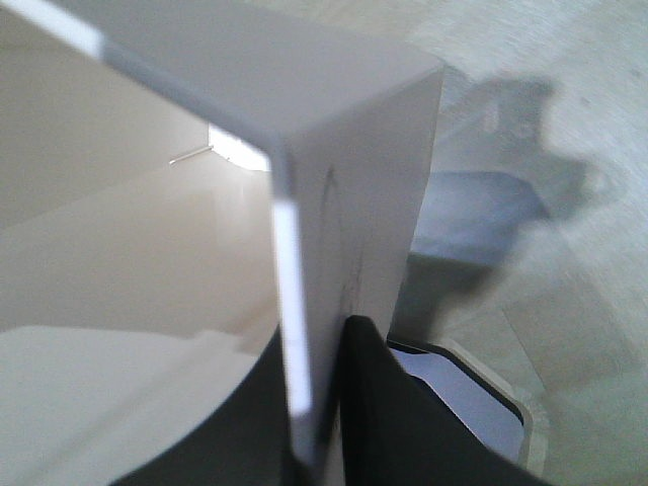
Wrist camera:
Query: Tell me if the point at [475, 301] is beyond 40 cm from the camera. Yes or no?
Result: Yes.
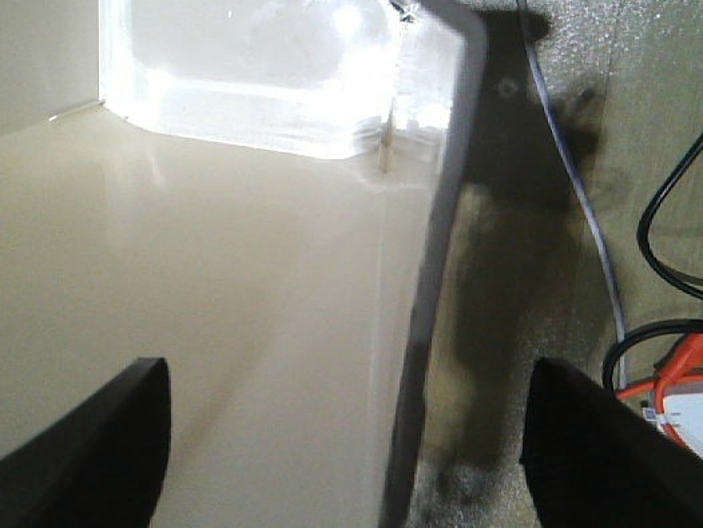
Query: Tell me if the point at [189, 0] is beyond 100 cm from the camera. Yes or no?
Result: No.
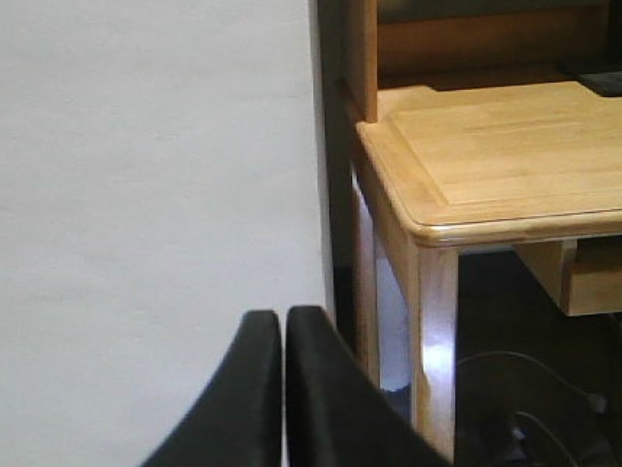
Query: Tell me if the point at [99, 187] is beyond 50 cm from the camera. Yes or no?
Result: Yes.
